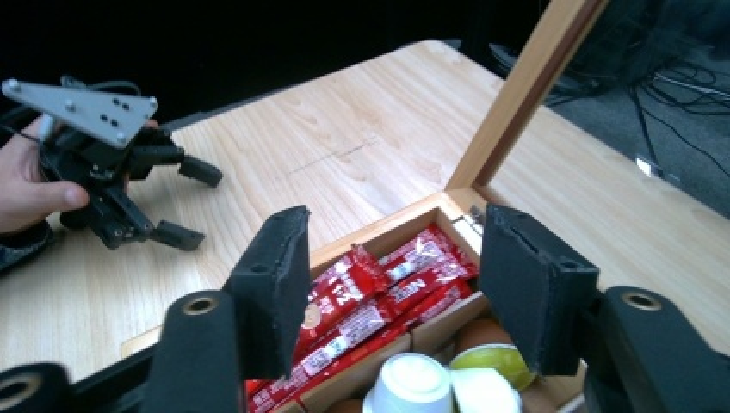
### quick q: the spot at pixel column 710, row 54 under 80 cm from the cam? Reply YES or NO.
NO.

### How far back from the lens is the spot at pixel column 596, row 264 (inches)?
12

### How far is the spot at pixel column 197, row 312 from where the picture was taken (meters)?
0.06

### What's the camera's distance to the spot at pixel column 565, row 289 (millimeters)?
69

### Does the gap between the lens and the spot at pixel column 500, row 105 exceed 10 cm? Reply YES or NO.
YES.

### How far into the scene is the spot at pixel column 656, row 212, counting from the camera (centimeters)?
34

